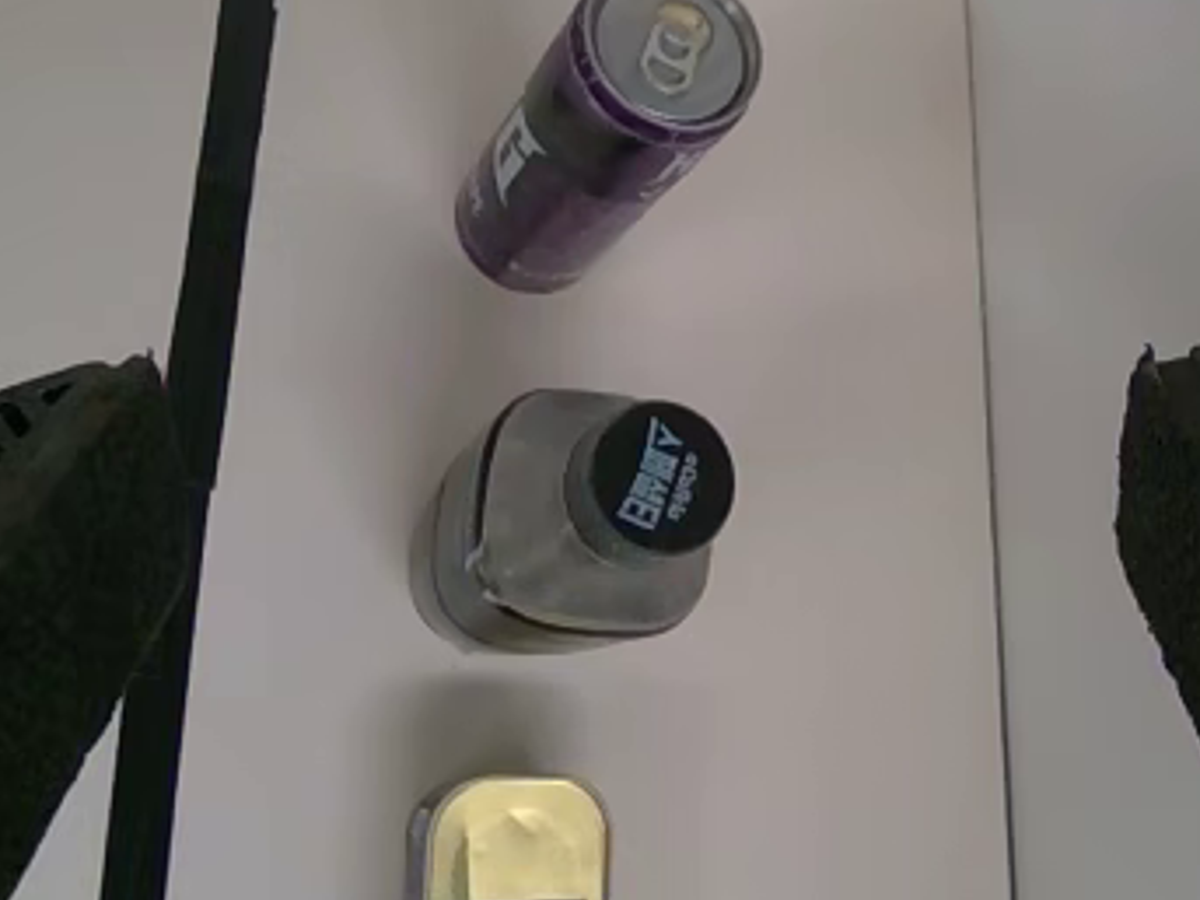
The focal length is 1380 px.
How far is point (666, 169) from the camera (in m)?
0.41
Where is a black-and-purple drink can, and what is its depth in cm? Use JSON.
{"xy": [652, 68], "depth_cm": 38.9}
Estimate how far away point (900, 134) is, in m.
0.61
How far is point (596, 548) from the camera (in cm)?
33.8
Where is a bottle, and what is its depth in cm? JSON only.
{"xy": [565, 534], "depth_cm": 35.0}
